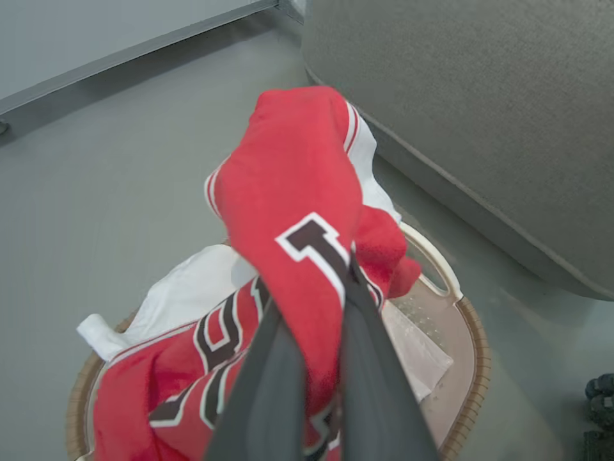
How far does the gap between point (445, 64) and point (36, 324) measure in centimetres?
54.9

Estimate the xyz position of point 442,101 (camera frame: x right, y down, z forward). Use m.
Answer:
(0.149, -0.142, 0.331)

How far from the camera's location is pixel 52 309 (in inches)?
14.85

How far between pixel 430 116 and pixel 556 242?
0.663 feet

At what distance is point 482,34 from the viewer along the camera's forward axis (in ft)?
0.885

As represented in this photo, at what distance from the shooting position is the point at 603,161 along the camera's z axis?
261 mm

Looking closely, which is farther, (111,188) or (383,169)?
(383,169)

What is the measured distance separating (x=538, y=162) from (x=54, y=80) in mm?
650

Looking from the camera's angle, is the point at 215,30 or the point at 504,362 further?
the point at 215,30

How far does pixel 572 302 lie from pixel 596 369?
94 millimetres

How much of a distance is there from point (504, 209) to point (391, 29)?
24.3cm

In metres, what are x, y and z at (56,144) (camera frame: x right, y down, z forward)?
(-0.400, -0.138, 0.486)

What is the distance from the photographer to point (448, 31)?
0.286m

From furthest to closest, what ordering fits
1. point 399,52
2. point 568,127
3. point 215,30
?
1. point 215,30
2. point 399,52
3. point 568,127

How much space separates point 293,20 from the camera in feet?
2.113

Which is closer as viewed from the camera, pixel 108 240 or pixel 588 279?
pixel 588 279

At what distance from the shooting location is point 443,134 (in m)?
0.355

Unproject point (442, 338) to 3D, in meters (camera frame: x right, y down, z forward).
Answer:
(0.134, 0.106, 0.304)

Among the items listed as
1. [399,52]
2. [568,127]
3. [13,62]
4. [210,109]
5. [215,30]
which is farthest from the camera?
[215,30]

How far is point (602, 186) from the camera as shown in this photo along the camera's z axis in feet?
0.889

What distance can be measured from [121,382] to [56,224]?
392mm

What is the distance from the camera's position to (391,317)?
34.0cm

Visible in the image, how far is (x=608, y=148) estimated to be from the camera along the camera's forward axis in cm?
25.3
